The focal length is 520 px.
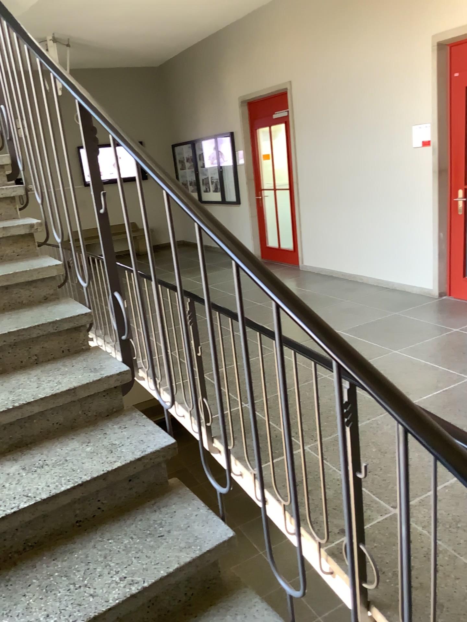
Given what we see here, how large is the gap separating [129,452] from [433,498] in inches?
35.7

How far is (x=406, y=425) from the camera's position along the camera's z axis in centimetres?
86

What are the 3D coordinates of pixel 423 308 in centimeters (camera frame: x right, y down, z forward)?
(179, 4, 484)

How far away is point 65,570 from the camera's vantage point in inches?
52.4

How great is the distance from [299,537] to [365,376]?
153 cm

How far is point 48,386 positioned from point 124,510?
19.2 inches

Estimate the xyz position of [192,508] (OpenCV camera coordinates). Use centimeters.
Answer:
(-12, 61, 154)

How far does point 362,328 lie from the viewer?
14.9 feet

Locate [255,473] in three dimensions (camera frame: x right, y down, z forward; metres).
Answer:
(0.12, 0.86, 2.61)

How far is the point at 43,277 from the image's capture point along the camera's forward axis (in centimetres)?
219

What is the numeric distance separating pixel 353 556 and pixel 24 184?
7.43 ft

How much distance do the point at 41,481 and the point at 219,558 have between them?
0.55 m

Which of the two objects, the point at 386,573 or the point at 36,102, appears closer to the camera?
the point at 386,573

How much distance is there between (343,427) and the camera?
1.16 meters

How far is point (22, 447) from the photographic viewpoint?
1.67 meters

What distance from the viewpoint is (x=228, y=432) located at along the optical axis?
9.06ft

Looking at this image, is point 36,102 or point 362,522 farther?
point 36,102

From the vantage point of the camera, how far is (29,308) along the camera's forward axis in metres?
2.12

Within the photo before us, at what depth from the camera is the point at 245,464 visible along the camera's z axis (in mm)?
2732

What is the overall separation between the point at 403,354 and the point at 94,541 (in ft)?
10.1
